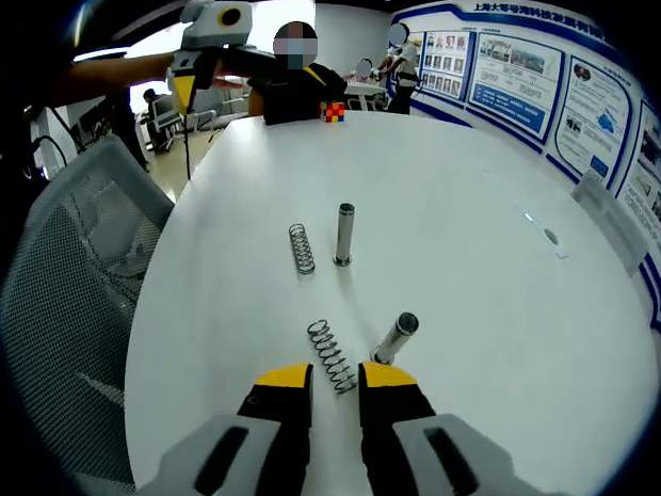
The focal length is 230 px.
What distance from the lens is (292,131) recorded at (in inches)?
19.06

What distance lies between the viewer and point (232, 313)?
16.0 centimetres

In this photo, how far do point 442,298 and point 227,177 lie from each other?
0.335 m

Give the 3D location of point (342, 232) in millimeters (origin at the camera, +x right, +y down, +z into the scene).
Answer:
(9, -12, 172)

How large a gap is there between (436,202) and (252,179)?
26.5 centimetres

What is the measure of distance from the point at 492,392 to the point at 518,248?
0.206 meters

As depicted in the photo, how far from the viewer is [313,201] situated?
0.881 ft

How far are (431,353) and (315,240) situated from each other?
5.75 inches

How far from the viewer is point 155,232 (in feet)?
0.818

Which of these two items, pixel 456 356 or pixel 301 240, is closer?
pixel 456 356

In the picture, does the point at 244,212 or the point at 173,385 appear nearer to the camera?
the point at 173,385

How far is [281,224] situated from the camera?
0.236m

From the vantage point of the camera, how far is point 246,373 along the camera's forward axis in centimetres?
12.8

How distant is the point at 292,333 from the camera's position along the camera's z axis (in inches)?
5.99

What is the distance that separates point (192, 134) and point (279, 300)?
453.8cm

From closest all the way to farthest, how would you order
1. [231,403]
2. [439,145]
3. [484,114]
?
1. [231,403]
2. [439,145]
3. [484,114]

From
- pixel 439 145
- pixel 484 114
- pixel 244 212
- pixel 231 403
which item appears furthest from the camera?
pixel 484 114

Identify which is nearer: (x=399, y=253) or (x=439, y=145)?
(x=399, y=253)

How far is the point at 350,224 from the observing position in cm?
16.7

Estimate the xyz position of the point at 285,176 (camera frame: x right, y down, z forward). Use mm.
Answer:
(-66, -105, 314)

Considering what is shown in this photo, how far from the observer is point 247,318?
15.9 cm

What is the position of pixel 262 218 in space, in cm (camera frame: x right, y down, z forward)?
(-7.6, -3.4, 24.4)

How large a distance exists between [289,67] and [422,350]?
0.306 m
